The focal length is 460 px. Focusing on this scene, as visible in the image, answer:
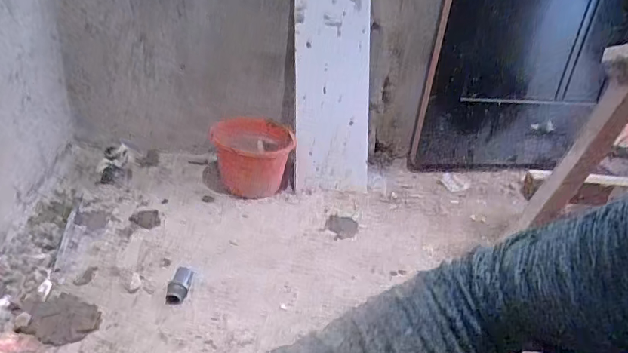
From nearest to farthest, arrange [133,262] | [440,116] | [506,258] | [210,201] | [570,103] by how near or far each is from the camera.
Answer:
[506,258]
[133,262]
[210,201]
[440,116]
[570,103]

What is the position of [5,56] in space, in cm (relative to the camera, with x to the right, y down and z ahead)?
(-63.2, -24.7, 94.9)

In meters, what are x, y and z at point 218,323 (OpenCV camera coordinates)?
(-0.174, 0.268, 0.842)

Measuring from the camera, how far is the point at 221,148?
1.17m

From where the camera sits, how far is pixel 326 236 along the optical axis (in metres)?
1.12

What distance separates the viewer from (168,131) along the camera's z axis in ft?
4.53

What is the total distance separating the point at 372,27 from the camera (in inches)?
48.18

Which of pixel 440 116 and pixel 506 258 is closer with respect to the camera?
pixel 506 258

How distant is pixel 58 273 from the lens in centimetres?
91.6

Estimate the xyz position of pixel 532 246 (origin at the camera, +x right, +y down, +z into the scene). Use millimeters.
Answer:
(164, 52, 347)

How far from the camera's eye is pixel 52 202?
1133 millimetres

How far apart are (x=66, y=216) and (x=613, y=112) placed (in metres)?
1.13

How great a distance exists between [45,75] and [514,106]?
1.33m

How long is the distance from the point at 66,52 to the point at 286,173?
672mm

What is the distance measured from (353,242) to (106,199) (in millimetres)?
645

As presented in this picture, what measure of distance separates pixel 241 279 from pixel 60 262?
37.1cm

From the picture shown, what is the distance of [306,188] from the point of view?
1.29 metres

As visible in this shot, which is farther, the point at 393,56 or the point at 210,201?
the point at 393,56

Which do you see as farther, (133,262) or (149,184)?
(149,184)

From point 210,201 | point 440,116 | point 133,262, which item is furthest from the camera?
point 440,116

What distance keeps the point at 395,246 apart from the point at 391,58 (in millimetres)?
642

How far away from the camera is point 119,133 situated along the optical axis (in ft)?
4.47

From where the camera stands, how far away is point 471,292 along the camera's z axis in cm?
37.1
